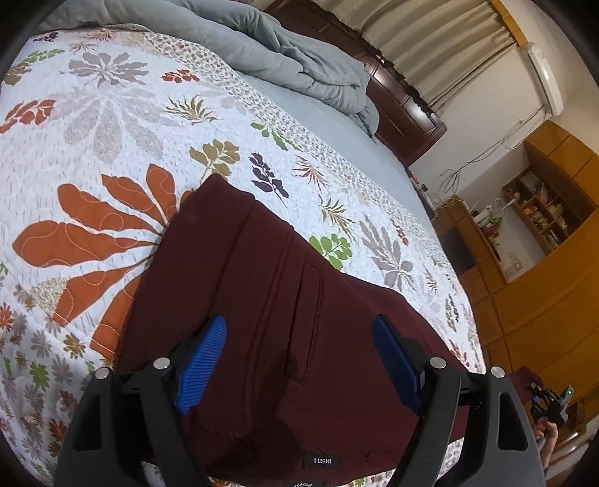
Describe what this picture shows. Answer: A gripper with blue pads is over a maroon garment on a bed with a leaf-patterned cover, in a bedroom with a dark wooden headboard, curtains and wooden furniture, and a hand holding another device at the right.
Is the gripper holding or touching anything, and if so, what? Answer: The gripper's two fingers are at the maroon garment and seem to be touching it, but it isn't clear that they have gripped it.
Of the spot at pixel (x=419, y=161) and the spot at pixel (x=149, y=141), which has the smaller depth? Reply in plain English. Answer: It looks like the spot at pixel (x=149, y=141) is nearer.
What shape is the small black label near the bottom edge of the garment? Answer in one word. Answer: Rectangular
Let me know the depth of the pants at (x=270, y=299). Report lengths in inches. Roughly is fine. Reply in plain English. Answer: Roughly 6 in from the viewpoint.
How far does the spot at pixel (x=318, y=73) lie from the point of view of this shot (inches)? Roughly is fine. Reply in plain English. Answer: Approximately 30 in.
